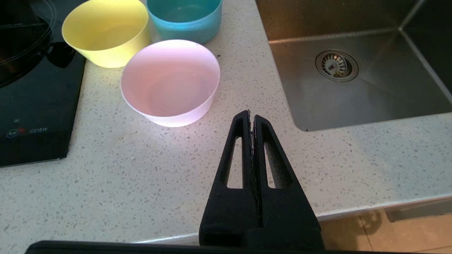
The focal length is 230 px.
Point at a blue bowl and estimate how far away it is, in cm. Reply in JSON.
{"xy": [184, 16], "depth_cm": 37.1}
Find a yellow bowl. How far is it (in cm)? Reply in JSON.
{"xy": [106, 31], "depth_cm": 36.4}
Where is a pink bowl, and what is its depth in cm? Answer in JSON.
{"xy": [170, 82], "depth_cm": 31.2}
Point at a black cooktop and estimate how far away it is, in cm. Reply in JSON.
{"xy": [31, 105], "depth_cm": 31.2}
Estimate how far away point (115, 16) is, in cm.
36.3
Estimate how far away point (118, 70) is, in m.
0.341
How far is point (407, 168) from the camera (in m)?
0.264
